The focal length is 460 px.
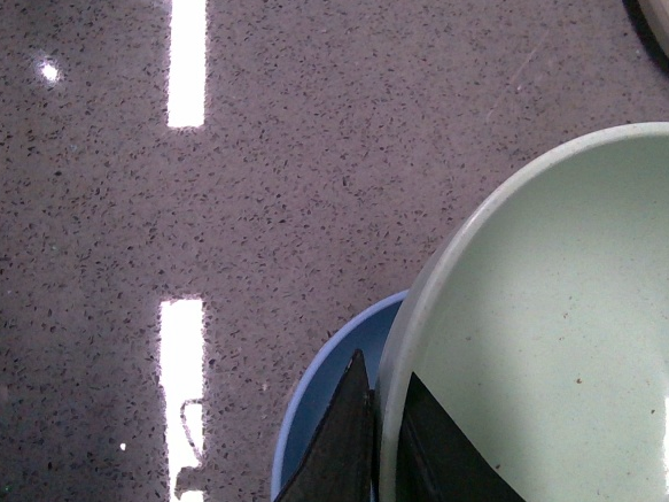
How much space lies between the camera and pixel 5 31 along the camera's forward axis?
0.772 feet

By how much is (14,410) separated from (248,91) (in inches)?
7.20

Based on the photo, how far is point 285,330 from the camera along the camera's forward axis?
20.6 centimetres

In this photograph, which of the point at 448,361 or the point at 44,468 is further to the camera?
the point at 44,468

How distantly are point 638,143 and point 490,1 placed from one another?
0.23 m

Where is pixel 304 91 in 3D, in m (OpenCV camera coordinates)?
(-0.016, -0.086, 0.247)

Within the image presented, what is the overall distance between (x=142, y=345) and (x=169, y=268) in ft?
0.12

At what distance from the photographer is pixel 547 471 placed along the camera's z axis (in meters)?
0.13

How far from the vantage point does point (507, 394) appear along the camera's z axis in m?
0.12

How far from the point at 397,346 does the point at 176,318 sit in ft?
0.47

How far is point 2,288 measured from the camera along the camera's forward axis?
7.69 inches

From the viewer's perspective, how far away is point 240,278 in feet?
0.69

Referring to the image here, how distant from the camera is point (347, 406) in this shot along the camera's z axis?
8.0 centimetres

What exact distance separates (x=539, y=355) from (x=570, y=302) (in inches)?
0.69

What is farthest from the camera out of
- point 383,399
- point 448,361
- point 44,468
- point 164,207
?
point 164,207

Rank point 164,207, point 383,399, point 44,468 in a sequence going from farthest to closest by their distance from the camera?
point 164,207 → point 44,468 → point 383,399

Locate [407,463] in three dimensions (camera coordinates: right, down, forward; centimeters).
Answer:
(1.1, 3.3, 6.9)

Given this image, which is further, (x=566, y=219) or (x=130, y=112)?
(x=130, y=112)

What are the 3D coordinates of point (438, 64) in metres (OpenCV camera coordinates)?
(0.060, -0.107, 0.265)

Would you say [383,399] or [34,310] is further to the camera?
[34,310]

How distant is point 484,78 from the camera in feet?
0.87

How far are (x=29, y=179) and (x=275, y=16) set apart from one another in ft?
0.51

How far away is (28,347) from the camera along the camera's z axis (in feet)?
0.62
